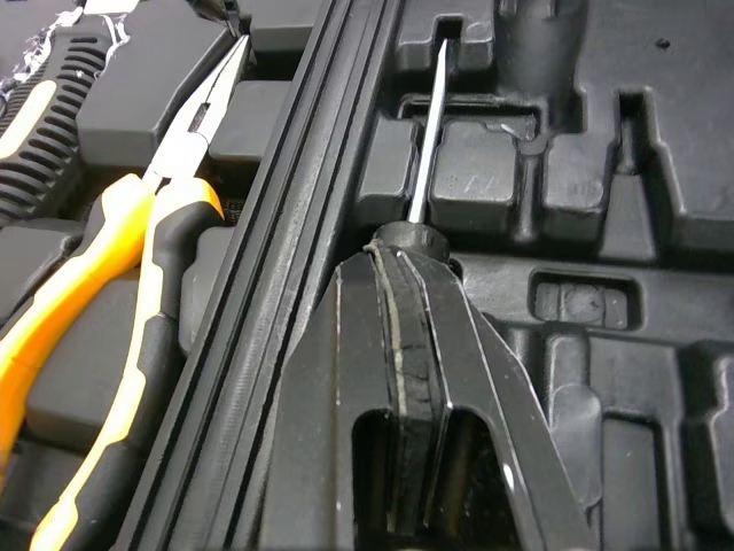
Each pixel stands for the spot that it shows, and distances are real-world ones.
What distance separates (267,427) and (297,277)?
0.03 m

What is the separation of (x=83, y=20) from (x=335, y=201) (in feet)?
0.48

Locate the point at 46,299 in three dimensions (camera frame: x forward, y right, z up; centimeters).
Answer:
(11.6, -8.3, -0.6)

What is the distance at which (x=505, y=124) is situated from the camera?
0.451ft

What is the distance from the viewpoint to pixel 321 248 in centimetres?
10.8

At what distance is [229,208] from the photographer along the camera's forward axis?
137mm

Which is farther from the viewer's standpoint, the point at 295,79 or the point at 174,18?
the point at 174,18

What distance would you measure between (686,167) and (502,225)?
1.71 inches

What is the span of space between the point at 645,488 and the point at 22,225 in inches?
6.95

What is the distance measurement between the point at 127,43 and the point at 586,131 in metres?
0.16

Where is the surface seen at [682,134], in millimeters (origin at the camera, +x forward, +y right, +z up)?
(107, 77, 34)

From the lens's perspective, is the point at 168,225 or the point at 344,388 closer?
the point at 344,388

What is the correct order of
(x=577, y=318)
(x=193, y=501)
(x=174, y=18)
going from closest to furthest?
(x=193, y=501), (x=577, y=318), (x=174, y=18)

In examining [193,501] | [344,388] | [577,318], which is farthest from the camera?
[577,318]

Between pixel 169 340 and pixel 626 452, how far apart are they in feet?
0.34

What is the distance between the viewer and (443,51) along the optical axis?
13.8cm

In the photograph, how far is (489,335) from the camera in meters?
0.07

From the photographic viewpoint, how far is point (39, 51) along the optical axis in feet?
0.55

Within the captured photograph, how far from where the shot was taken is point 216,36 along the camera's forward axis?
15.4cm

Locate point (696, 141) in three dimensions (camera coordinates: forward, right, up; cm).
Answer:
(10.5, 7.9, 3.2)

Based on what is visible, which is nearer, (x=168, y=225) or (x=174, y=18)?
(x=168, y=225)

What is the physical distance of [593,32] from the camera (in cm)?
12.7

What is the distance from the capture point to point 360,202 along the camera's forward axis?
0.12 meters
